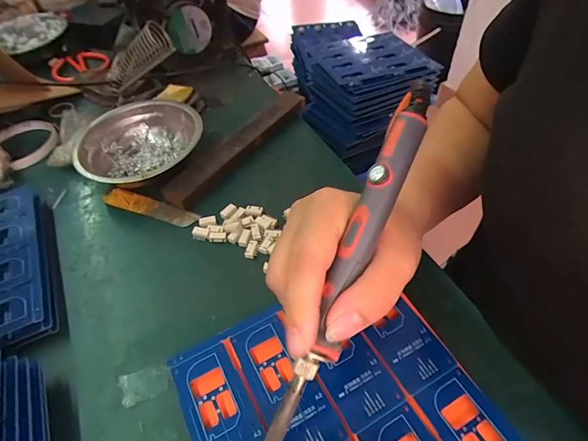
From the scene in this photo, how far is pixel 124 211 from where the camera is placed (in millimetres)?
365

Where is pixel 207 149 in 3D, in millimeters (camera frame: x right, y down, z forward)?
(-92, -75, 392)

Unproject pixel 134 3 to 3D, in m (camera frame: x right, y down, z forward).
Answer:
(-0.186, -0.253, 0.433)

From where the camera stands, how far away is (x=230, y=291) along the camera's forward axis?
30.0 centimetres

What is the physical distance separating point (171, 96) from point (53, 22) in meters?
0.31

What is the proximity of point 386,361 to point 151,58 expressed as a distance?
0.38 m

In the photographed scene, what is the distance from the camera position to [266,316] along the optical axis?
0.854 ft

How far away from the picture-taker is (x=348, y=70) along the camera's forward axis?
691mm

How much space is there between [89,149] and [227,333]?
10.50 inches

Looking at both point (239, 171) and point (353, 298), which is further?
point (239, 171)

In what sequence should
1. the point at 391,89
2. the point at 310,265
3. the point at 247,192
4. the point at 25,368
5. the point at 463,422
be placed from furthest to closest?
the point at 391,89 → the point at 247,192 → the point at 25,368 → the point at 463,422 → the point at 310,265

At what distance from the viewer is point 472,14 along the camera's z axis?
147.2 cm

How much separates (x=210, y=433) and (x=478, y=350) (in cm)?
18.6

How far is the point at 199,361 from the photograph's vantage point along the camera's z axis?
0.789 feet

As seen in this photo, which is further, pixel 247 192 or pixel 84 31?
pixel 84 31

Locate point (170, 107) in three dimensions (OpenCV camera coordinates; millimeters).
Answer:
(-139, -126, 417)

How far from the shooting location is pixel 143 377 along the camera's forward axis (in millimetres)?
259

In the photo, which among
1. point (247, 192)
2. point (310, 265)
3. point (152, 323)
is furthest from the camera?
point (247, 192)

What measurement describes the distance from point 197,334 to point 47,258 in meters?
0.15

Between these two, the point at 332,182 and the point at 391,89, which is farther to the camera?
the point at 391,89

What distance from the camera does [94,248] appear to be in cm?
33.9

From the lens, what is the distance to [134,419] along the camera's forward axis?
0.792ft

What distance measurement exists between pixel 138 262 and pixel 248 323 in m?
0.13
